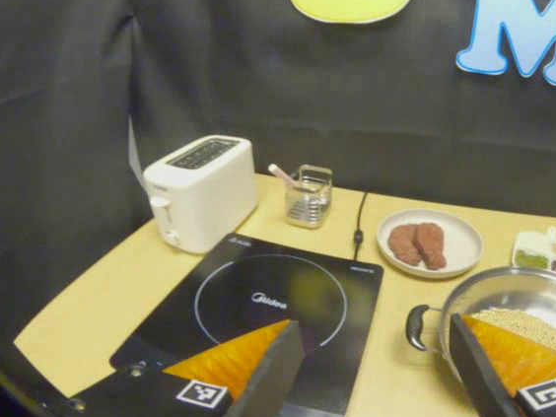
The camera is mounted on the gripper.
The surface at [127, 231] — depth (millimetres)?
The surface at [127, 231] sits about 955 mm away.
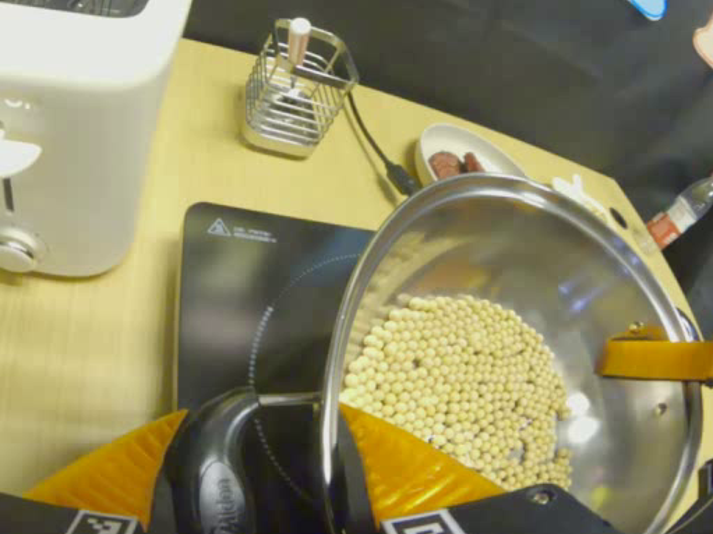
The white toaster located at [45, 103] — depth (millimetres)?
The white toaster located at [45, 103] sits about 120 mm away.
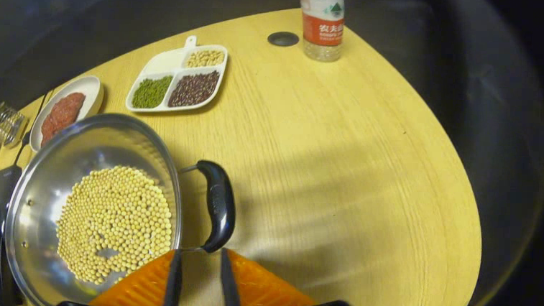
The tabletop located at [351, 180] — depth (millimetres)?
The tabletop located at [351, 180] sits about 230 mm away.
